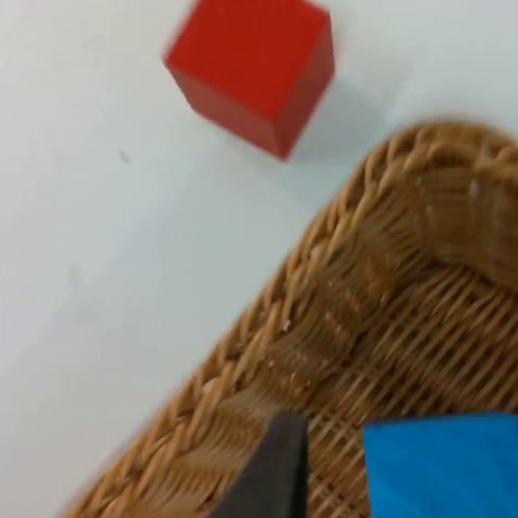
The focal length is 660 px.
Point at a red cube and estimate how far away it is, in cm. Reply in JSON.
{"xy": [250, 71], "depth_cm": 24.7}
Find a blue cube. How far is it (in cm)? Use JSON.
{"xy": [448, 464], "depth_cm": 21.0}
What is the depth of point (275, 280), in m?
0.228
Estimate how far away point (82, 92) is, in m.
0.303
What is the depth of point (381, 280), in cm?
26.4
